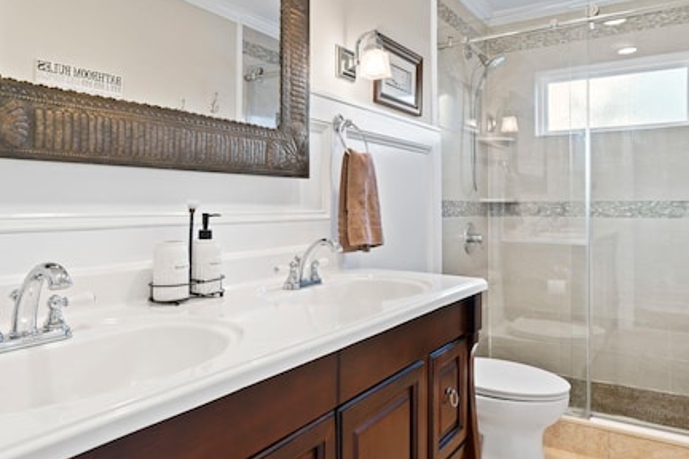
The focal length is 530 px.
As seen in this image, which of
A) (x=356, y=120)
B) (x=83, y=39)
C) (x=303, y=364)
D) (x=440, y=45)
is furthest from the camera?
(x=440, y=45)

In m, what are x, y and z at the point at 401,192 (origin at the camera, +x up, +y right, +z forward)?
(0.16, 0.25, 2.27)

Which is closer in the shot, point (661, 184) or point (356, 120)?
point (356, 120)

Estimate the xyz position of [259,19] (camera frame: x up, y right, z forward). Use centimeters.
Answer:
(62, -25, 154)

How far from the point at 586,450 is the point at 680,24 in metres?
2.22

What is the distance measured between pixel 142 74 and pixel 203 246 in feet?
1.40

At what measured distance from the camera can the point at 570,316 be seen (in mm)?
2930

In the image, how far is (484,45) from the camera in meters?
3.07

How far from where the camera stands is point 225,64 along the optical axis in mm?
1443

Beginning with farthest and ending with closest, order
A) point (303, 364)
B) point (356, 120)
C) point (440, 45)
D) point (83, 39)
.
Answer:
point (440, 45) → point (356, 120) → point (83, 39) → point (303, 364)

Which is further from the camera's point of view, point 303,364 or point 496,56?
point 496,56

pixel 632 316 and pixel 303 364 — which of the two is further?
pixel 632 316

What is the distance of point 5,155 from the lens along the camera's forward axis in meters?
0.98

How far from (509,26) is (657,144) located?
1150 mm

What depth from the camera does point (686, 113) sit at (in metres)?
2.72

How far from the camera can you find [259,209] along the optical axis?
1561 millimetres

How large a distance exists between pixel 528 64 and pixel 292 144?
1.99 meters

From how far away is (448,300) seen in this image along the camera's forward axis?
1.36 m

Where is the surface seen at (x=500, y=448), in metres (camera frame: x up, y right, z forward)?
(-0.88, 0.63, 2.12)

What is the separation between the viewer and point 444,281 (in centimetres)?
161

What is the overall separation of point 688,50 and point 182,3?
8.64ft

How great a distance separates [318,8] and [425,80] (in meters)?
0.84

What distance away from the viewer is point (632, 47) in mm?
2789
